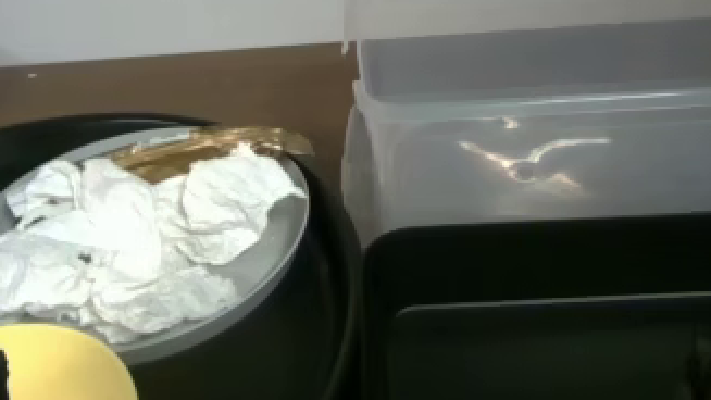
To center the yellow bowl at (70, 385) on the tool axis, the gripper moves 10.6cm to the left and 14.0cm down.
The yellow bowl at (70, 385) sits 22.1cm from the gripper's fingertips.
